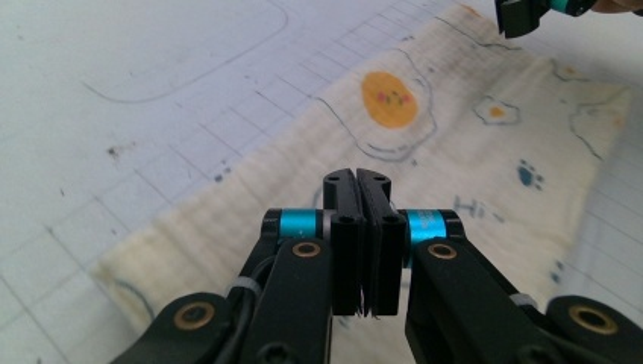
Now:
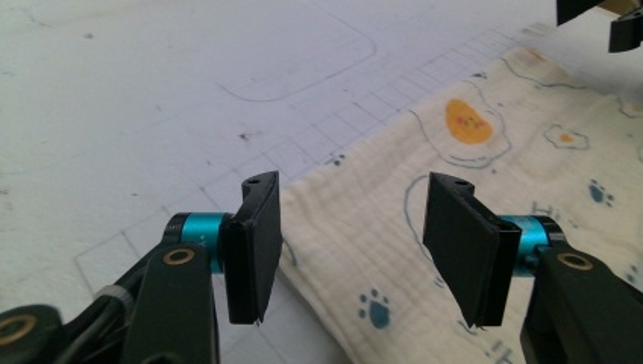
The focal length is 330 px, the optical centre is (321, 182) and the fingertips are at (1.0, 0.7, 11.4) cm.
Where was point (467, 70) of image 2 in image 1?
[393, 38]
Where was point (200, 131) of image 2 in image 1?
[55, 150]
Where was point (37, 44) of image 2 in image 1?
out of view
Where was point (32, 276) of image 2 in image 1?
out of view
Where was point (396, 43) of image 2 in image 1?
[313, 11]
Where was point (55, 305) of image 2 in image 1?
out of view
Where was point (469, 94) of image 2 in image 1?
[395, 61]
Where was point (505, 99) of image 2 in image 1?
[437, 62]
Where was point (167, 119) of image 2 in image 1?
[9, 137]
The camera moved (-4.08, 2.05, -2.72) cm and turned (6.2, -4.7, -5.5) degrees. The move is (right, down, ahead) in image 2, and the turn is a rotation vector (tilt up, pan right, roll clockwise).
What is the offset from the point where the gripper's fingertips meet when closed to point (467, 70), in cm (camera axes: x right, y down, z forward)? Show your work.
Match in image 1: (393, 38)
Lens distortion: small
Without the rotation = (393, 38) rotated by (-6.2, 4.7, 5.5) degrees = (430, 85)
Disparity in x = 430 − 467 = -37 px
Pixels from centre = 430 − 321 = 109 px
Depth = (focal length × move right − pixels from centre × move ahead) / disparity = (330 × (-4.08) − 109 × (-2.72)) / (-37) = (-1346.4 − (-296.48)) / (-37) = -1049.92 / (-37) = 28.4 cm
Right of the camera = (x − centre x) × depth / focal length = (467 − 321) × 28.4 / 330 = 12.6 cm
Down from the camera = (y − centre y) × depth / focal length = (70 − 182) × 28.4 / 330 = -9.6 cm
From the fingertips = (right, down, depth) − fingertips = (12.6, -9.6, 28.4) − (1.0, 0.7, 11.4) = (11.6, -10.3, 17.0) cm
Between the fingers? no
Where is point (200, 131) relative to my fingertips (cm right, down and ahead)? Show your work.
Match in image 1: (55, 150)
Lens distortion: small
Without the rotation = (55, 150) rotated by (-6.2, 4.7, 5.5) degrees = (101, 164)
Disparity in x = 101 − 200 = -99 px
Pixels from centre = 101 − 321 = -220 px
Depth = (focal length × move right − pixels from centre × move ahead) / disparity = (330 × (-4.08) − (-220) × (-2.72)) / (-99) = (-1346.4 − 598.4) / (-99) = -1944.8 / (-99) = 19.6 cm
Right of the camera = (x − centre x) × depth / focal length = (200 − 321) × 19.6 / 330 = -7.2 cm
Down from the camera = (y − centre y) × depth / focal length = (131 − 182) × 19.6 / 330 = -3.0 cm
From the fingertips = (right, down, depth) − fingertips = (-7.2, -3.0, 19.6) − (1.0, 0.7, 11.4) = (-8.2, -3.7, 8.2) cm
Between the fingers? no
